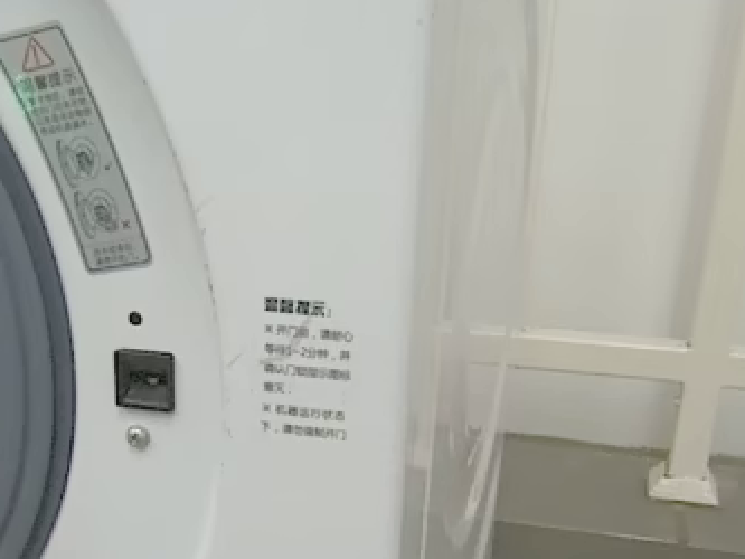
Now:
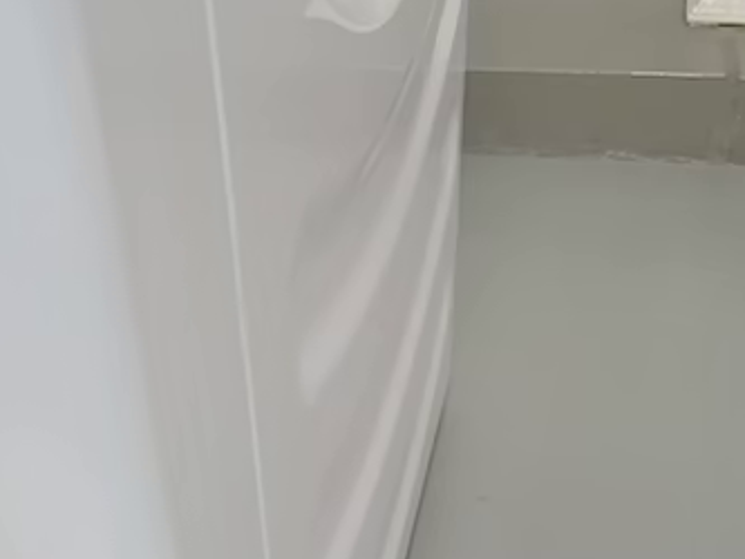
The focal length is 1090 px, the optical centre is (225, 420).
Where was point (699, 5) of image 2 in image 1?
[657, 485]
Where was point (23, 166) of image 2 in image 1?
out of view
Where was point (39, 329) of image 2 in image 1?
out of view
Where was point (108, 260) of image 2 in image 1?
out of view
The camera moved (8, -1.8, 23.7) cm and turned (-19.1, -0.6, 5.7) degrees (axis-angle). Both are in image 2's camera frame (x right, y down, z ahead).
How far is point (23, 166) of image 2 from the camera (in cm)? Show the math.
Match in image 1: out of view, so can't triangulate
Depth ≈ 15.2 cm
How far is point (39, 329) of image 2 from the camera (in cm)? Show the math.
Match in image 1: out of view, so can't triangulate
Depth ≈ 17.1 cm
